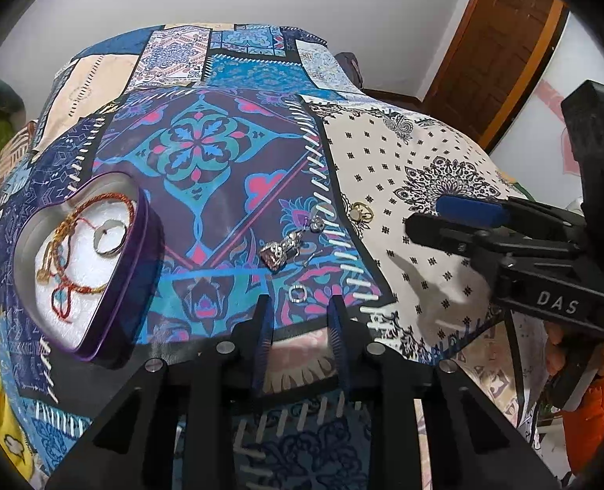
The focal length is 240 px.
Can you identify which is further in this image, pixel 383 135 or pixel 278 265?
pixel 383 135

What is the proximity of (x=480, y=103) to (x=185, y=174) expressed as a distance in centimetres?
192.6

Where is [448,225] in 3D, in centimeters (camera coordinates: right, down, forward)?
(7.6, -1.0, 10.8)

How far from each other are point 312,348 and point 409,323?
6.0 centimetres

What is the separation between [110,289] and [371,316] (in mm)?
130

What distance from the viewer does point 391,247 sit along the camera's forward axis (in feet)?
0.539

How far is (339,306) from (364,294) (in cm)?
3.6

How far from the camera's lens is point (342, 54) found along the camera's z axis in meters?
1.138

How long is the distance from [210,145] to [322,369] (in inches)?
6.36

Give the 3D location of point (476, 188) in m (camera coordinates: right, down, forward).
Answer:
(0.161, -0.051, 0.175)

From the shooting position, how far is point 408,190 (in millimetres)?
201

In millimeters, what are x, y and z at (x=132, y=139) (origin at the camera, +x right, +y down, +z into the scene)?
(-136, -84, 145)

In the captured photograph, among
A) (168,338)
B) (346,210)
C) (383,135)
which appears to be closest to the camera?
(168,338)

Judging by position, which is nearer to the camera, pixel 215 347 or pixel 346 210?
pixel 215 347

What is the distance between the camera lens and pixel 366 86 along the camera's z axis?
1.508 m

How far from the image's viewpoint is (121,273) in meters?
0.080

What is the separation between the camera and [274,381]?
0.100 meters

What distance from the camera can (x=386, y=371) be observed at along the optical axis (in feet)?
0.207

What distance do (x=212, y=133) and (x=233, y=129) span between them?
16 millimetres

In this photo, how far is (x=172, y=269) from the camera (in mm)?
115

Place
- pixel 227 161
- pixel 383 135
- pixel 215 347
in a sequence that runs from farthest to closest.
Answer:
pixel 383 135 → pixel 227 161 → pixel 215 347

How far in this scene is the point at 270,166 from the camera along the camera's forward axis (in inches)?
6.42

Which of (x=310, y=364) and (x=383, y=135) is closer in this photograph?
(x=310, y=364)
